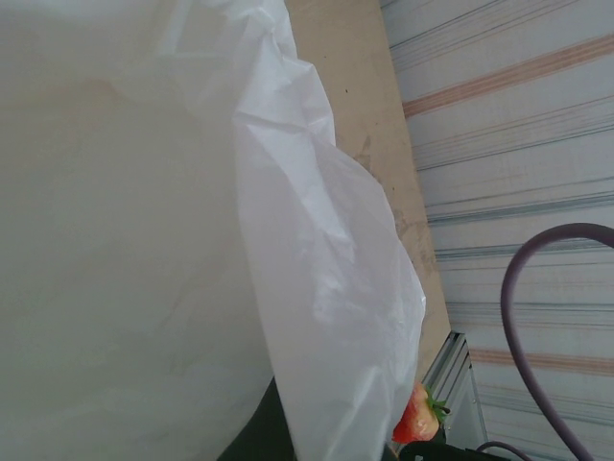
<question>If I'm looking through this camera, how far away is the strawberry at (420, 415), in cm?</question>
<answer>35.8</answer>
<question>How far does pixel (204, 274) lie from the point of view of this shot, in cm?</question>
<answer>29.1</answer>
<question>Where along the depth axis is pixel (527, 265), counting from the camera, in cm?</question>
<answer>67.7</answer>
